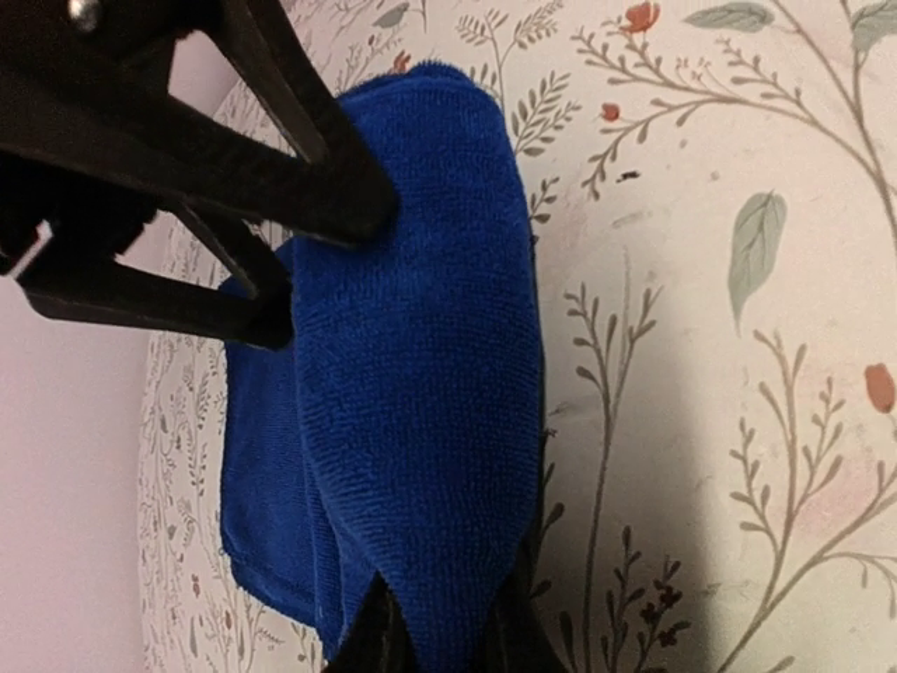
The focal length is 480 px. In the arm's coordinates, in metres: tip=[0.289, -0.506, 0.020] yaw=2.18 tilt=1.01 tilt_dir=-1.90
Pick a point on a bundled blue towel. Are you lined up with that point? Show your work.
Bundled blue towel: pixel (381, 438)
Where the gripper would land if it went straight down: (491, 561)
Offset right in the picture ≈ 0.013 m (measured parallel to the ground, though from here the point appears left of the landing spot)
Offset up in the picture ≈ 0.026 m
Picture right, in the arm's axes = (cos(yaw), sin(yaw)) = (cos(2.18), sin(2.18)) = (-0.572, 0.820)
Picture up, in the arm's axes = (-sin(yaw), cos(yaw)) = (-0.820, -0.572)
Move = offset right × picture right + offset up × picture up = 0.013 × (-0.572, 0.820) + 0.026 × (-0.820, -0.572) = (-0.029, -0.004) m
Target = tip + move = (0.289, -0.506) + (-0.029, -0.004) = (0.260, -0.510) m
Distance to move = √((-0.029)² + (-0.004)²) = 0.029 m
Lined up (within 0.02 m)? 0.029 ≥ 0.02, so no
